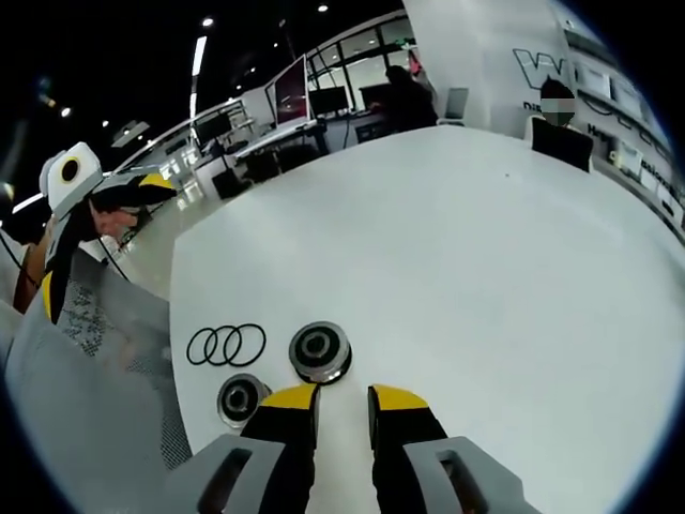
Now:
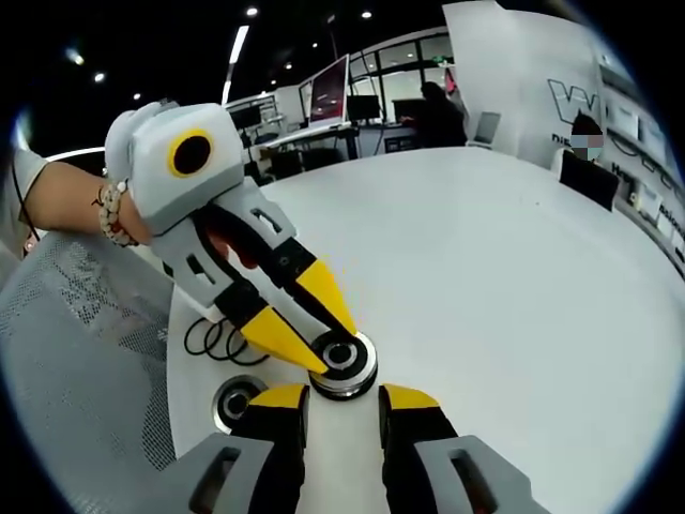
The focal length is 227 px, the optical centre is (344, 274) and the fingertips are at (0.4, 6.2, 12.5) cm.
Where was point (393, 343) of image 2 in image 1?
[367, 333]
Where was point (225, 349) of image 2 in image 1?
[222, 355]
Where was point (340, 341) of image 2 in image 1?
[316, 332]
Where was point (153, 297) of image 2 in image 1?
[151, 318]
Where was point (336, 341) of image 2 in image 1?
[313, 332]
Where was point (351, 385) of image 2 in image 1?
[327, 371]
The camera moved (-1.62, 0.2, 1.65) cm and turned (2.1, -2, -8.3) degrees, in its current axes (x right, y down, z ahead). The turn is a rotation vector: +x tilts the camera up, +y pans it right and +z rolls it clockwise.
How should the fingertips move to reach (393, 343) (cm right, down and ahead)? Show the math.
Match in image 1: (367, 333)
Lens distortion: too large to triangulate
Depth ~ 14.7 cm
Right of the camera ~ 3.4 cm
Down from the camera ~ 4.6 cm
Offset = (right, down, depth) - fingertips = (3.4, 4.6, 14.7) - (0.4, 6.2, 12.5) = (3.0, -1.6, 2.2) cm
Between the fingers? no
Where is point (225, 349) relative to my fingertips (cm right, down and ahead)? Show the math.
Match in image 1: (222, 355)
Lens distortion: too large to triangulate
Depth ~ 15.8 cm
Right of the camera ~ -9.6 cm
Down from the camera ~ 6.0 cm
Offset = (right, down, depth) - fingertips = (-9.6, 6.0, 15.8) - (0.4, 6.2, 12.5) = (-10.0, -0.2, 3.3) cm
Between the fingers? no
